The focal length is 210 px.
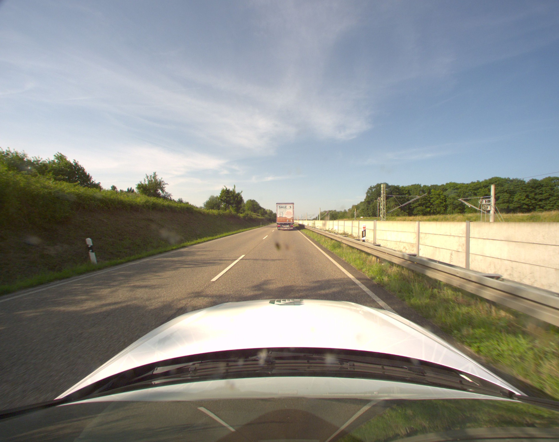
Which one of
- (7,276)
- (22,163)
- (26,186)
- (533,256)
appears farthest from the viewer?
(22,163)

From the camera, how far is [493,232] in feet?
38.7

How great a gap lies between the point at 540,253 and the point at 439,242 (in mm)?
6374

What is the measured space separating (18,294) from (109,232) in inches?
331

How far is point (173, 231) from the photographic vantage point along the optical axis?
17653 mm

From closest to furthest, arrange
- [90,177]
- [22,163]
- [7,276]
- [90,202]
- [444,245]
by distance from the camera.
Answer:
1. [7,276]
2. [90,202]
3. [444,245]
4. [22,163]
5. [90,177]

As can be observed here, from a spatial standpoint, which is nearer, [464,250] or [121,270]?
[121,270]

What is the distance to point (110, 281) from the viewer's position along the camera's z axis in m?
5.34

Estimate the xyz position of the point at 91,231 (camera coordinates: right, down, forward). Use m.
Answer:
(-10.02, 0.58, 10.90)

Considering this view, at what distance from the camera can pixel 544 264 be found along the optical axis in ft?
31.1

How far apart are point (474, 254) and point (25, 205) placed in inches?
907

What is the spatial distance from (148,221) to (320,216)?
61.9m

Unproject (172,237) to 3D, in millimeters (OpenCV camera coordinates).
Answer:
(-8768, 1402, 16545)

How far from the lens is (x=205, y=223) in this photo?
26.5 metres

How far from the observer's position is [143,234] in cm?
1380

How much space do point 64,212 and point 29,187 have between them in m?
1.67

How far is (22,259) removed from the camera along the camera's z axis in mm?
7138

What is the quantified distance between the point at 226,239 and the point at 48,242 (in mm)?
9956

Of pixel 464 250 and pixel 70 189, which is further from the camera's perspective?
pixel 464 250

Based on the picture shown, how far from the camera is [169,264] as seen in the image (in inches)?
292

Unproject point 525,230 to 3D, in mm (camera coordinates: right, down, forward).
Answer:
(11881, 520, 10263)

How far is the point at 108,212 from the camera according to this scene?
45.8ft
